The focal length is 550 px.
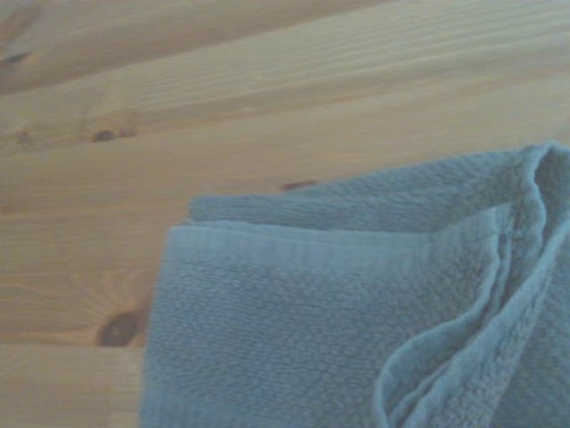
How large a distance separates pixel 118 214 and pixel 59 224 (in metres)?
0.047

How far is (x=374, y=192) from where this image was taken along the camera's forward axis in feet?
0.877

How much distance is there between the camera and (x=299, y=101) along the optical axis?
0.316 m

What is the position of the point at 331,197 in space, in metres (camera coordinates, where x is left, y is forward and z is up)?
(-0.025, 0.278, 0.010)

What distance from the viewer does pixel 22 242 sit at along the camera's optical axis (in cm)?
36.7

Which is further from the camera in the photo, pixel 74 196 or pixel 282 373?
pixel 74 196

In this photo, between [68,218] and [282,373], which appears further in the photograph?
[68,218]

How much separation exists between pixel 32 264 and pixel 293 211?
0.186m

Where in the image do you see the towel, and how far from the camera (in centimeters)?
[337, 330], 23.4 centimeters

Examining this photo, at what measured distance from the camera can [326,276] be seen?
0.244 metres

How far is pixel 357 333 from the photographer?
0.231 meters

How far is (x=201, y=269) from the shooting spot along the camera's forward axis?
0.282m

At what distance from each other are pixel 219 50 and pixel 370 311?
20.7 centimetres

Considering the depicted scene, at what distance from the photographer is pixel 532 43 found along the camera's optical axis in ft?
0.893

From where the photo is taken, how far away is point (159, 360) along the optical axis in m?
0.279

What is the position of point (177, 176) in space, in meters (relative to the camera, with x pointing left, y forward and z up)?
(0.064, 0.333, 0.024)

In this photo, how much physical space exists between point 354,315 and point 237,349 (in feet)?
0.205

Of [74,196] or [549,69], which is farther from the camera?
[74,196]
